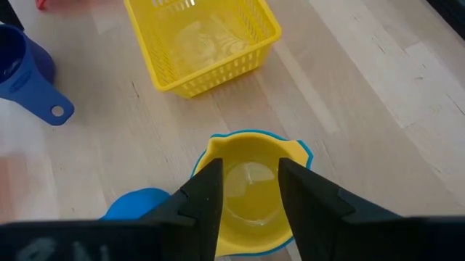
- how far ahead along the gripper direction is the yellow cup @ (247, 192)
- 7.6 centimeters
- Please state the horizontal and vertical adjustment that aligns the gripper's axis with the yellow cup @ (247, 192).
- right by 0.3 centimeters, down by 6.6 centimeters
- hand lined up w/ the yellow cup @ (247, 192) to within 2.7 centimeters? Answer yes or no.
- no
